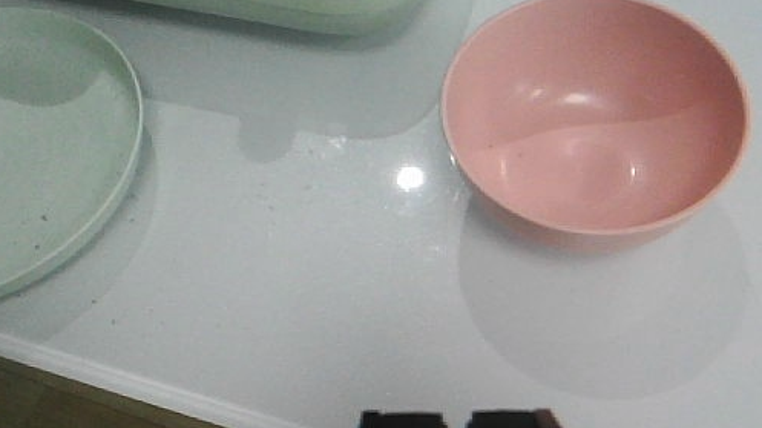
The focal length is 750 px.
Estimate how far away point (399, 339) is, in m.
0.350
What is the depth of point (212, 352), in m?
0.350
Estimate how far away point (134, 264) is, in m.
0.371
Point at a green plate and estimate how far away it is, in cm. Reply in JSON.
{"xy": [51, 109], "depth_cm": 40.9}
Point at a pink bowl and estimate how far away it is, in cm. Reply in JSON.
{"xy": [595, 112], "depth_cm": 38.3}
